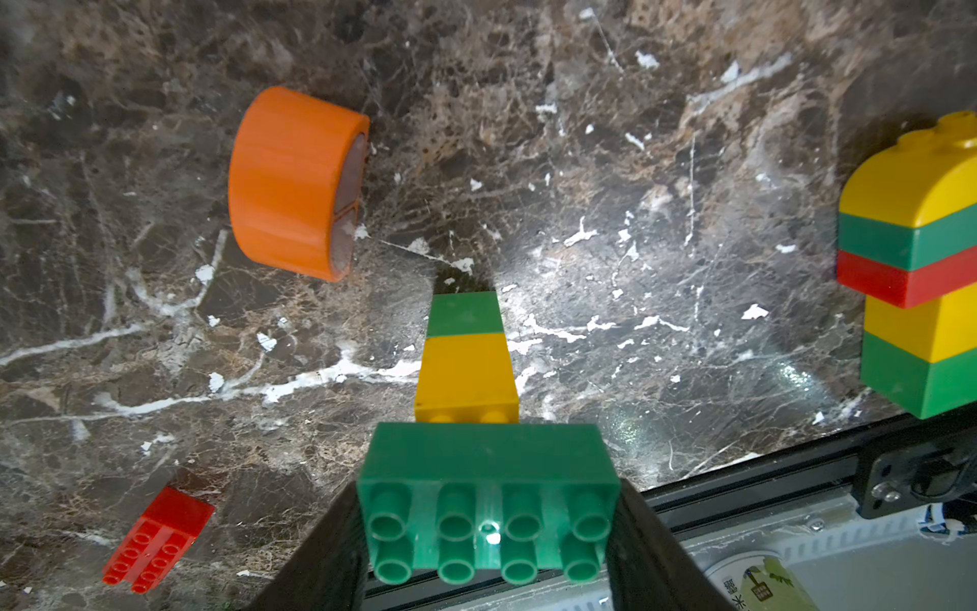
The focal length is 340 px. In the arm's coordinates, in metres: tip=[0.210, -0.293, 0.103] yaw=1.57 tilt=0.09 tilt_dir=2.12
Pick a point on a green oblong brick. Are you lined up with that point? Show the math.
Green oblong brick: pixel (486, 508)
Going straight down, the gripper lands at: (484, 499)
Offset right in the picture ≈ 0.000 m
Offset up in the picture ≈ 0.010 m, ignoring height (the point only appears below the landing spot because of the viewpoint)
Picture right, in the arm's axes = (cos(yaw), sin(yaw)) = (cos(1.57), sin(1.57)) = (0.001, 1.000)
Picture up, in the arm's axes = (-sin(yaw), cos(yaw)) = (-1.000, 0.001)
Move = offset right × picture right + offset up × picture up = 0.000 × (0.001, 1.000) + 0.010 × (-1.000, 0.001) = (-0.010, 0.000) m
Goal = tip + move = (0.210, -0.293) + (-0.010, 0.000) = (0.200, -0.293) m
Length of the move = √((-0.010)² + 0.000²) = 0.010 m
Lined up (within 0.02 m)? 0.010 < 0.02, so yes
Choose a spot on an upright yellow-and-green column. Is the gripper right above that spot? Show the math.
Upright yellow-and-green column: pixel (464, 364)
Going straight down, the gripper lands at: (484, 499)
Offset right in the picture ≈ -0.004 m
Offset up in the picture ≈ 0.018 m
Picture right, in the arm's axes = (cos(yaw), sin(yaw)) = (cos(1.57), sin(1.57)) = (0.001, 1.000)
Picture up, in the arm's axes = (-sin(yaw), cos(yaw)) = (-1.000, 0.001)
Move = offset right × picture right + offset up × picture up = -0.004 × (0.001, 1.000) + 0.018 × (-1.000, 0.001) = (-0.018, -0.004) m
Goal = tip + move = (0.210, -0.293) + (-0.018, -0.004) = (0.192, -0.297) m
Length of the move = √((-0.018)² + (-0.004)²) = 0.018 m
Lined up (within 0.02 m)? 0.018 < 0.02, so yes
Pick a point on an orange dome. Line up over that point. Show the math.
Orange dome: pixel (290, 185)
Going straight down, the gripper lands at: (484, 499)
Offset right in the picture ≈ -0.057 m
Offset up in the picture ≈ 0.074 m
Picture right, in the arm's axes = (cos(yaw), sin(yaw)) = (cos(1.57), sin(1.57)) = (0.001, 1.000)
Picture up, in the arm's axes = (-sin(yaw), cos(yaw)) = (-1.000, 0.001)
Move = offset right × picture right + offset up × picture up = -0.057 × (0.001, 1.000) + 0.074 × (-1.000, 0.001) = (-0.074, -0.057) m
Goal = tip + move = (0.210, -0.293) + (-0.074, -0.057) = (0.136, -0.350) m
Length of the move = √((-0.074)² + (-0.057)²) = 0.093 m
Lined up already (within 0.02 m)? 0.093 ≥ 0.02, so no
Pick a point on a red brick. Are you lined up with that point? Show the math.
Red brick: pixel (158, 540)
Going straight down, the gripper lands at: (484, 499)
Offset right in the picture ≈ -0.188 m
Offset up in the picture ≈ -0.115 m
Picture right, in the arm's axes = (cos(yaw), sin(yaw)) = (cos(1.57), sin(1.57)) = (0.001, 1.000)
Picture up, in the arm's axes = (-sin(yaw), cos(yaw)) = (-1.000, 0.001)
Move = offset right × picture right + offset up × picture up = -0.188 × (0.001, 1.000) + (-0.115) × (-1.000, 0.001) = (0.115, -0.188) m
Goal = tip + move = (0.210, -0.293) + (0.115, -0.188) = (0.325, -0.481) m
Length of the move = √(0.115² + (-0.188)²) = 0.220 m
Lined up (within 0.02 m)? 0.220 ≥ 0.02, so no
